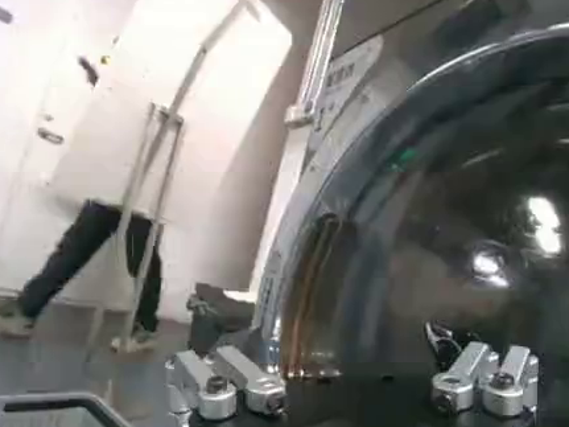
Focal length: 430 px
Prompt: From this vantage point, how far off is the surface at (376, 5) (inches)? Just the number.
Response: 20.0

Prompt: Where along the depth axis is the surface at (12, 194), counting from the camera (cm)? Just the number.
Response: 297.7

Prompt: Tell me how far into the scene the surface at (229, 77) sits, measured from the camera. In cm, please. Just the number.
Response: 162.8

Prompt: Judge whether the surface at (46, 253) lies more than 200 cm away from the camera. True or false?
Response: true

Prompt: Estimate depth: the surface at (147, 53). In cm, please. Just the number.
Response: 141.7

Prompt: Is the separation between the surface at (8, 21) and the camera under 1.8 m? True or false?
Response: false

